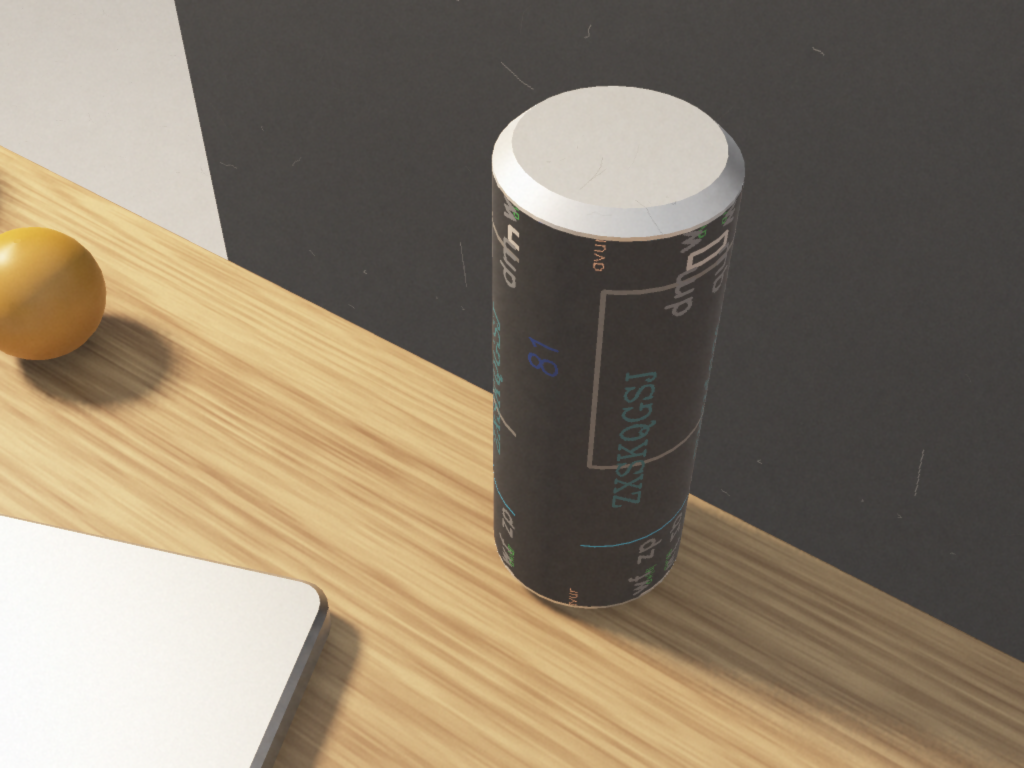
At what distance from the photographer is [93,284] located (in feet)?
1.236

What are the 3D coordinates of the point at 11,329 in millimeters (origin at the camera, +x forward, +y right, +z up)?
(365, -154, 17)

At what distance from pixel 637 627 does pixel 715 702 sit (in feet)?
0.095

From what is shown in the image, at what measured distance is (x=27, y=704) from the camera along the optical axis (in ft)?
0.947

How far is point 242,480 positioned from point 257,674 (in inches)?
3.00

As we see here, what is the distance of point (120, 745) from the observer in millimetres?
281

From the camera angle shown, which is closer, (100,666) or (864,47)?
(100,666)

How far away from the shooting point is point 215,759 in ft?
0.915

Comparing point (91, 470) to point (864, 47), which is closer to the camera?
point (91, 470)

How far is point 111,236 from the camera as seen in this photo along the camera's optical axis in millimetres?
438

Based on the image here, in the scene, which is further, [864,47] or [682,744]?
[864,47]

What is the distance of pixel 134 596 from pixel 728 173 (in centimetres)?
18.8

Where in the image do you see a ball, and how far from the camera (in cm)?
(47, 293), 36.4 cm

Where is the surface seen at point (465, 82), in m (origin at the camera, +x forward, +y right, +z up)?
(0.777, -0.031, 0.198)

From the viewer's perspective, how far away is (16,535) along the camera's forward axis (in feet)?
1.067

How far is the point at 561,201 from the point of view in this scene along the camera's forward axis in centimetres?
23.3

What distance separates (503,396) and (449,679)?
79 millimetres

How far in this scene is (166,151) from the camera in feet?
6.188
